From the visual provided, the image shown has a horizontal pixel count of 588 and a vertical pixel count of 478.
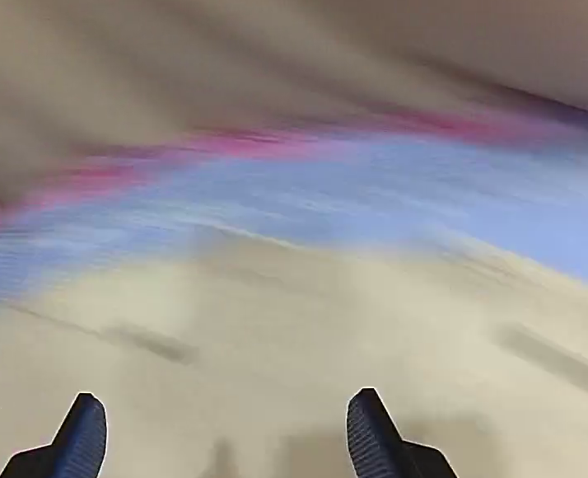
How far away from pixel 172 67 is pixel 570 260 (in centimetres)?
36.6

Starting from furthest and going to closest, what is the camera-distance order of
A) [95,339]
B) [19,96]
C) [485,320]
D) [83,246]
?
[19,96] > [83,246] > [95,339] > [485,320]

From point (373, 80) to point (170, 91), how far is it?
19.0 cm

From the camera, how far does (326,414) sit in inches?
8.74

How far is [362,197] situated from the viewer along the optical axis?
0.317 metres

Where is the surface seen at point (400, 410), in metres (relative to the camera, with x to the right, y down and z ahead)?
(0.049, 0.074, 0.214)

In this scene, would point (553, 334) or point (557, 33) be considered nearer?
point (553, 334)

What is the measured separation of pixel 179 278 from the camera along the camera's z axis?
0.307 meters

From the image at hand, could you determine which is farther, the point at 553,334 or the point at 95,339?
the point at 95,339

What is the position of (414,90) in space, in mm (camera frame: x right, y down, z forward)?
(104, -126, 415)

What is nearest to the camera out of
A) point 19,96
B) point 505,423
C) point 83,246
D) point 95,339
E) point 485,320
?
point 505,423

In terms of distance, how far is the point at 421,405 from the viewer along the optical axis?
0.699 ft

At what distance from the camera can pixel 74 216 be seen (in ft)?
1.302

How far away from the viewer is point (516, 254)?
10.11 inches

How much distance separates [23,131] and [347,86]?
347 mm

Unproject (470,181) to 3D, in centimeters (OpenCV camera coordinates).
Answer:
(11.0, -3.6, 30.3)

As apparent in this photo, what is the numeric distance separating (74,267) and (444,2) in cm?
33.5

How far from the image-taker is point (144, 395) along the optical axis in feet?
0.824

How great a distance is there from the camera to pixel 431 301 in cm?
24.8

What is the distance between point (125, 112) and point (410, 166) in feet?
0.979

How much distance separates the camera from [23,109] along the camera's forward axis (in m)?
0.476

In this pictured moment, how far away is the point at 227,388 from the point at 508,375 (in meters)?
0.135

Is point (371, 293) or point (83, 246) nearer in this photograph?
point (371, 293)
